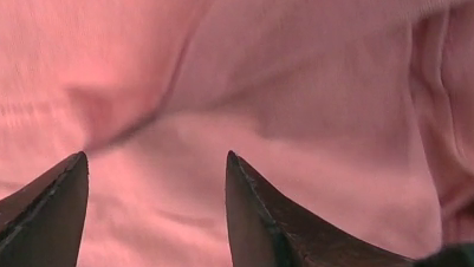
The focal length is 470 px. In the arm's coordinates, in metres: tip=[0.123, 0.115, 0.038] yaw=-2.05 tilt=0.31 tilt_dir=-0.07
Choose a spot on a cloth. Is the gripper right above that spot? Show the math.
Cloth: pixel (157, 1)
Where the gripper would land: (167, 116)
Gap right in the image ≈ -0.002 m
Gap up in the image ≈ 0.044 m
Image right, in the arm's axes = (cos(yaw), sin(yaw)) = (cos(-2.05), sin(-2.05)) = (-0.461, -0.887)
Image up, in the arm's axes = (-sin(yaw), cos(yaw)) = (0.887, -0.461)
Move = gap right · image right + gap up · image up = -0.002 · (-0.461, -0.887) + 0.044 · (0.887, -0.461) = (0.040, -0.019) m
Goal = tip + move = (0.123, 0.115) + (0.040, -0.019) = (0.163, 0.096) m
Length of the move = √(0.040² + (-0.019)²) = 0.044 m
Lined up (within 0.02 m)? 0.044 ≥ 0.02, so no
